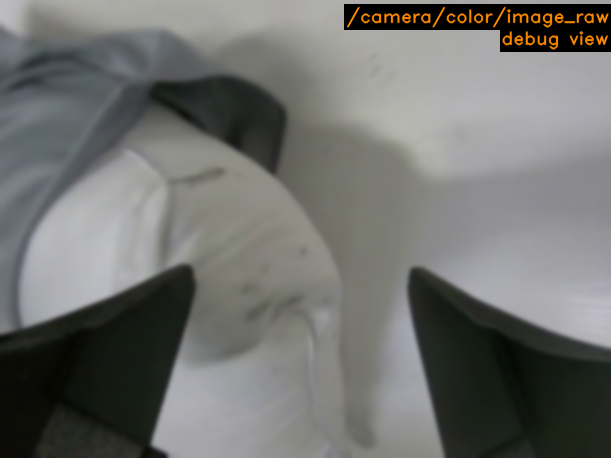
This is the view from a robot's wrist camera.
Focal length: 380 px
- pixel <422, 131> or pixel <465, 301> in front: pixel <465, 301>
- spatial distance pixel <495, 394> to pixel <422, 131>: 25.9 cm
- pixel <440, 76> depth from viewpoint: 29.0 cm
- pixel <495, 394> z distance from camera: 7.8 cm
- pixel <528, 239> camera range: 28.4 cm
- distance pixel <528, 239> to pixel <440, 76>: 14.3 cm
